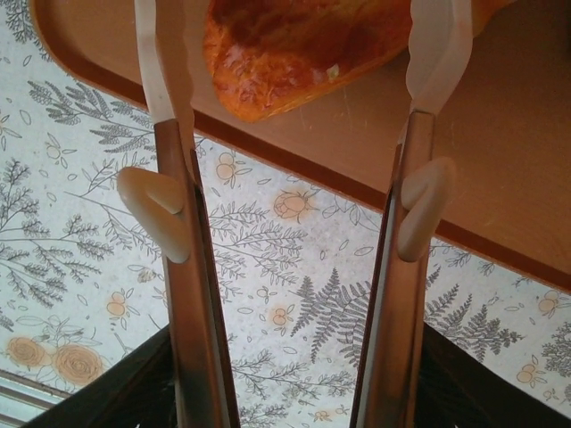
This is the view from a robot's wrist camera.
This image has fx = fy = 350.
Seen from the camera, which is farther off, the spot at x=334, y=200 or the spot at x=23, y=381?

spot at x=23, y=381

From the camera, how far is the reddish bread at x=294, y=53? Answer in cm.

14.6

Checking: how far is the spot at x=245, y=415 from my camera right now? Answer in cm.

27.2

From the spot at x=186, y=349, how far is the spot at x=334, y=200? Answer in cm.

15.1

